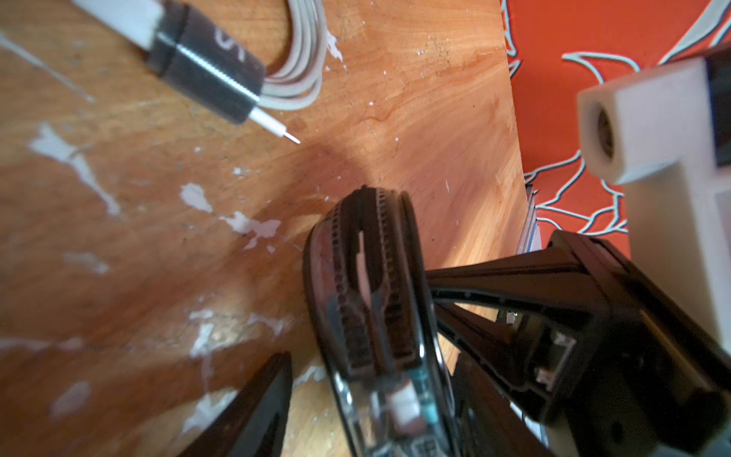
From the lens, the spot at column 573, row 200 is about 51 centimeters away.
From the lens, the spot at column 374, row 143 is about 14 centimeters away.
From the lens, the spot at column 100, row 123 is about 6 centimeters away.
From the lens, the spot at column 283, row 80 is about 9 centimeters away.
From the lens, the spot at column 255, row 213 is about 9 centimeters away.
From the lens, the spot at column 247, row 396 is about 7 centimeters away.
